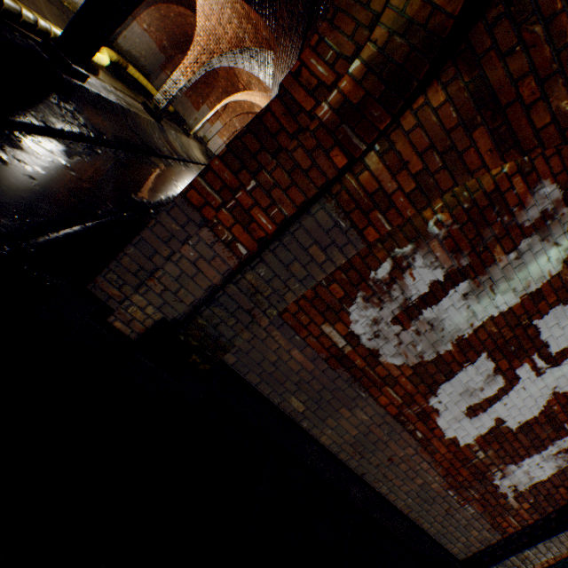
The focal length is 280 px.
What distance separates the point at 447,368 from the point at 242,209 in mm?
2401

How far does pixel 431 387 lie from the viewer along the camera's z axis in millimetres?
2791

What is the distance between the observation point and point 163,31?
1552 centimetres

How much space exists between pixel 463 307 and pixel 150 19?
19.5 metres

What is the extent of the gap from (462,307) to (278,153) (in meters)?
2.03

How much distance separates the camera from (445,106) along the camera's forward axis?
5.45ft

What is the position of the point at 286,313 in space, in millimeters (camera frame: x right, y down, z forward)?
(19, 252, 2408)

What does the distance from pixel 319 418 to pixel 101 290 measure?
230 cm

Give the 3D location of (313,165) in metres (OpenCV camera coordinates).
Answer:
(0.20, -0.80, 1.92)

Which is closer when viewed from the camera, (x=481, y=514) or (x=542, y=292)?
(x=542, y=292)

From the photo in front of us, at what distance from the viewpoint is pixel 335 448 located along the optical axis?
300cm

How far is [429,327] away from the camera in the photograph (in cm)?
255

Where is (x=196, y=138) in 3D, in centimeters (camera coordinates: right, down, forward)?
(-577, -964, 1875)

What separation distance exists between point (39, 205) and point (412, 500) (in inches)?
222

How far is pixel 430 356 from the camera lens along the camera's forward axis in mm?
2658

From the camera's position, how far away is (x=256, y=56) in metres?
9.67

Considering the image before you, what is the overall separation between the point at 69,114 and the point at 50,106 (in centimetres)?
48

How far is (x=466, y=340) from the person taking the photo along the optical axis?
8.60 feet

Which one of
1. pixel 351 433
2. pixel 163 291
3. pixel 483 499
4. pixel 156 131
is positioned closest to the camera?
pixel 163 291

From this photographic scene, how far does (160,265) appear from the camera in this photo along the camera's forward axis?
7.39 feet

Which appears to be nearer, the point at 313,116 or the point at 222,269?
the point at 313,116

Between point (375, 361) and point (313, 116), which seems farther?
point (375, 361)

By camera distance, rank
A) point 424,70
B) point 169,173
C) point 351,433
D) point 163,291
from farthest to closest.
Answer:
point 169,173
point 351,433
point 163,291
point 424,70
